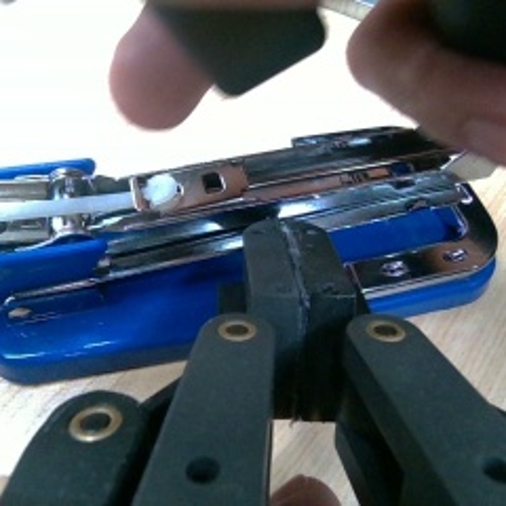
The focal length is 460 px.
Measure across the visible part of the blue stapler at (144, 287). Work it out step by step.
Real size ≈ 4.2 cm
Opposite edges: (133, 179), (153, 361)
Size in the image = √((153 − 133)² + (361 − 179)²) = 183 px
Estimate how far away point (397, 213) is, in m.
0.118
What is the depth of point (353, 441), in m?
0.065
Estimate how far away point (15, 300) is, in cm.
10.0
